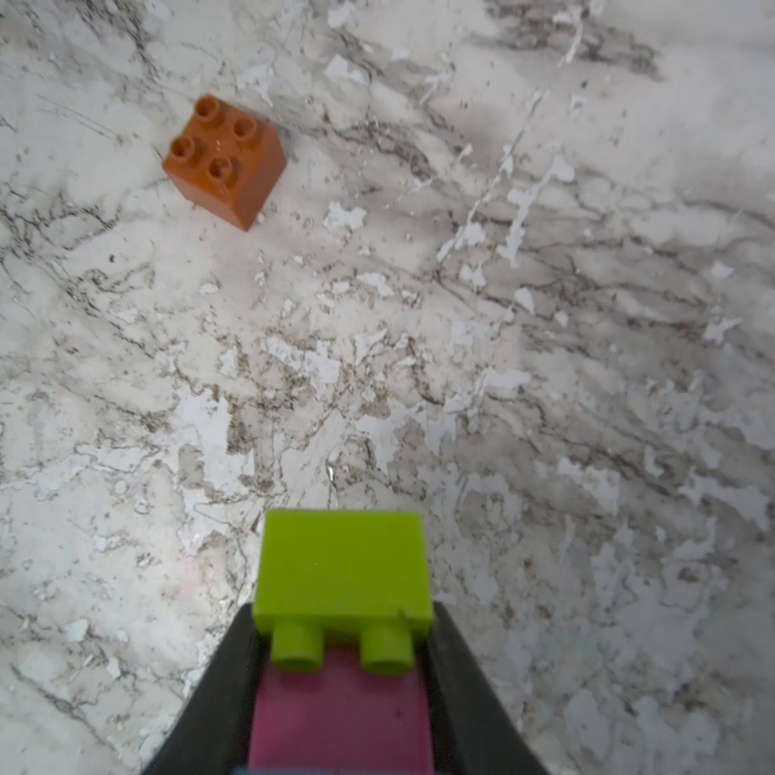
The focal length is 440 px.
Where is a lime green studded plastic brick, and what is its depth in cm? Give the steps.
Pixel: (341, 569)
Opposite edges: (256, 590), (430, 593)
Apparent size = sqrt((430 - 256)^2 + (593 - 590)^2) = 174 px
True size: about 3.1 cm
Depth = focal length * true size / apparent size = 440 * 3.1 / 174 = 7.8 cm
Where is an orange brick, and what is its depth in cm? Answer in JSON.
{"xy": [225, 163], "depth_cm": 15.2}
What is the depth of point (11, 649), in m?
0.159
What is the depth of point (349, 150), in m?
0.171
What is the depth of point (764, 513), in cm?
13.7
